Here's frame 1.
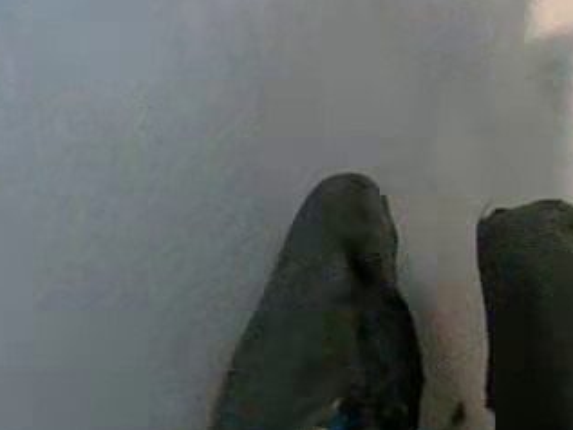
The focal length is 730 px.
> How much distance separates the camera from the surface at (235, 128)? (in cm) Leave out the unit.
10.3
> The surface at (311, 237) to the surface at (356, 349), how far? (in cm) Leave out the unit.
1.8
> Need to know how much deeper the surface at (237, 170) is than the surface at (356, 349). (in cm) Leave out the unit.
3.4
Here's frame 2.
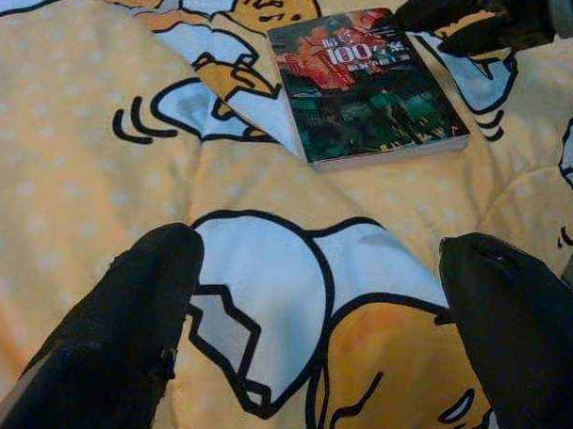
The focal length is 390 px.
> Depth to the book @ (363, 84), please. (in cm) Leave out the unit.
35.8
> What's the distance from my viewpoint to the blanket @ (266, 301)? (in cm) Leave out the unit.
22.4
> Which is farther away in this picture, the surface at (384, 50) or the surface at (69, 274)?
surface at (384, 50)
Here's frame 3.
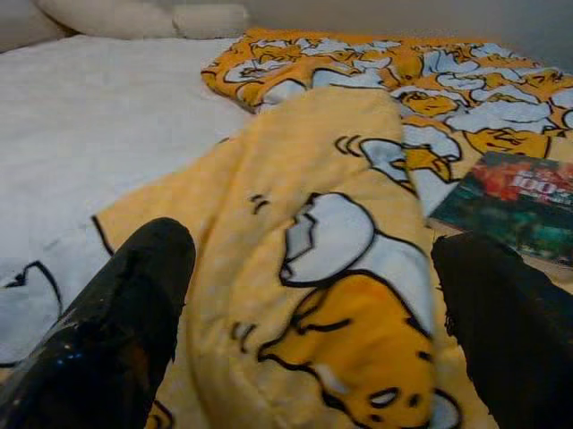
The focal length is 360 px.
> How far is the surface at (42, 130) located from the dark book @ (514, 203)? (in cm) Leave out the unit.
73.8
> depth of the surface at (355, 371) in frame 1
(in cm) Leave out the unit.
6.2
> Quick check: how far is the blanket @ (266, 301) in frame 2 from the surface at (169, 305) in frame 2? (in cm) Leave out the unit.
14.7
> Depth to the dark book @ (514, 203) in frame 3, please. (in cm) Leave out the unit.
41.4
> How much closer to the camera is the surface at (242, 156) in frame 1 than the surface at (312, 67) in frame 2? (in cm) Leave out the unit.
27.7
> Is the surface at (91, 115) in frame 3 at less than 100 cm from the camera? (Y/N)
Y.
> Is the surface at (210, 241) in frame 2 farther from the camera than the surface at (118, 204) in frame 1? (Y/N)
Y.
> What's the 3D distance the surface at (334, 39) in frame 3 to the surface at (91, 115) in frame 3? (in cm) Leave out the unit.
81.7
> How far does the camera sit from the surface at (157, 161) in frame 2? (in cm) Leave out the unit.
25.7
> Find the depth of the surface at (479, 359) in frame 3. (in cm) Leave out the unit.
8.1
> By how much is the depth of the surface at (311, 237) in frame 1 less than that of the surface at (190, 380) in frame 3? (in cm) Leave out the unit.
26.3
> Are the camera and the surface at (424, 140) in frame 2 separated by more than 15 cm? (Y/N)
Y.
